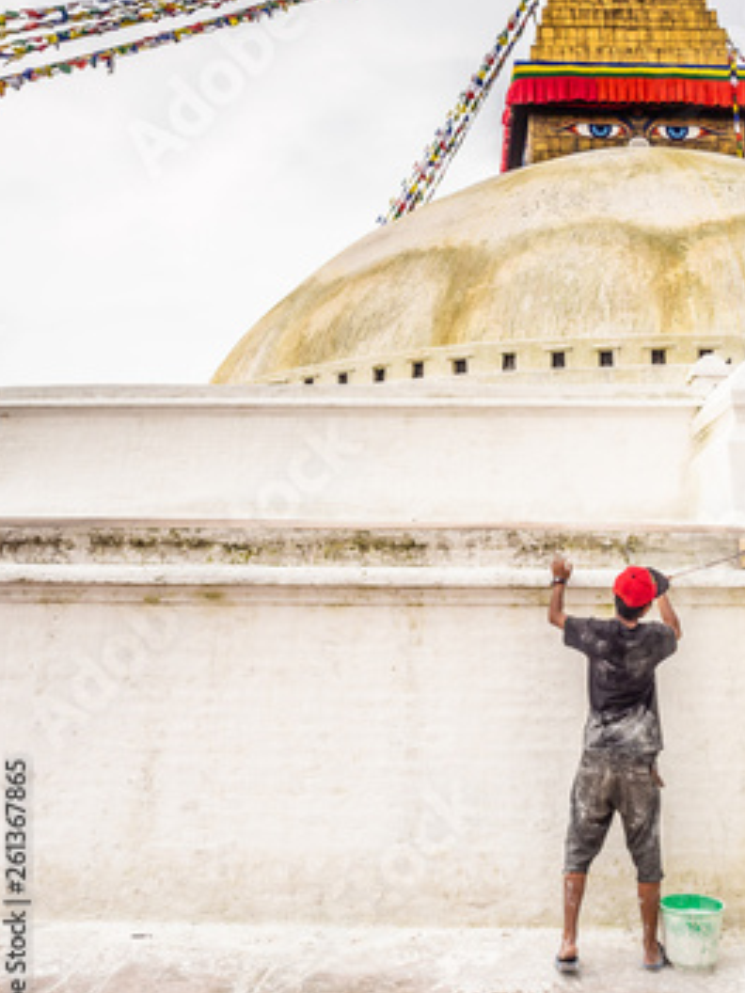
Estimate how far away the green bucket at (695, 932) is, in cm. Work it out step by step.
Endpoints: (692, 893), (692, 969)
Actual size: about 22.9 cm
Apparent size = 969 - 893 = 76 px
Focal length: about 1010 px
Distance from the camera = focal length * actual size / apparent size = 1010 * 22.9 / 76 = 304.3 cm
